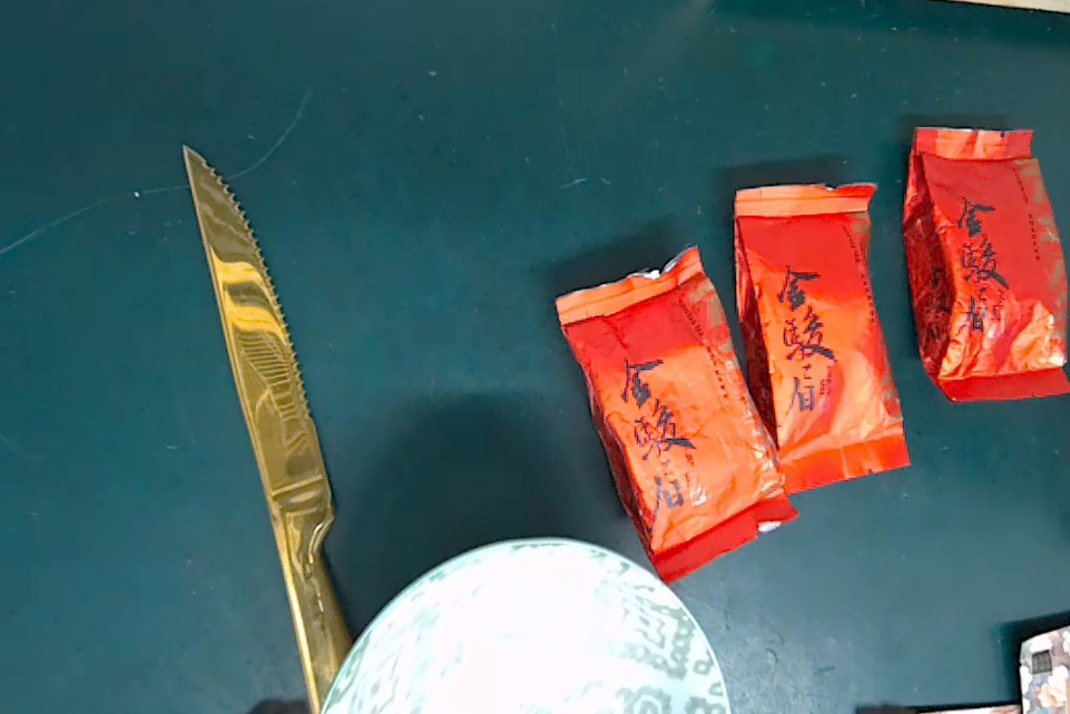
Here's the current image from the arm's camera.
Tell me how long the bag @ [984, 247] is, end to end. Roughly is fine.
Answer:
Around 99 millimeters
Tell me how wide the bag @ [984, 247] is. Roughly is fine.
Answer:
Around 57 millimeters
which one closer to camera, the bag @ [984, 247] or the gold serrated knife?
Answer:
The gold serrated knife
